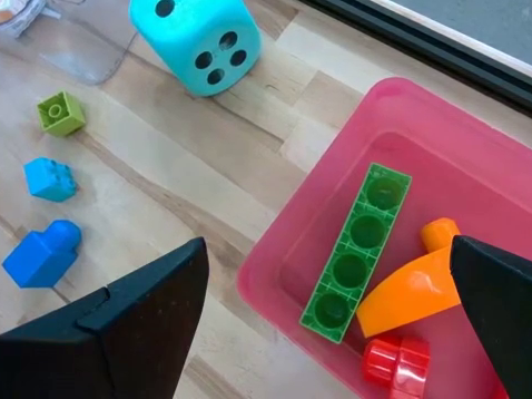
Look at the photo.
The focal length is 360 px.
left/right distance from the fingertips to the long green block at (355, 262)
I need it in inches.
1.0 inches right

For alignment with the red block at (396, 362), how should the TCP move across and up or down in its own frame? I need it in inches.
1.7 inches right, 4.4 inches down

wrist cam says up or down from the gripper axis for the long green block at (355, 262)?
Down

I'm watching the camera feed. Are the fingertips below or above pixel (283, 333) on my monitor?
Above

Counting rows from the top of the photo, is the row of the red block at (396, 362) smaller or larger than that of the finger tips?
Larger

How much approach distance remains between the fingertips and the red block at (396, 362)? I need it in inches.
Roughly 2.8 inches

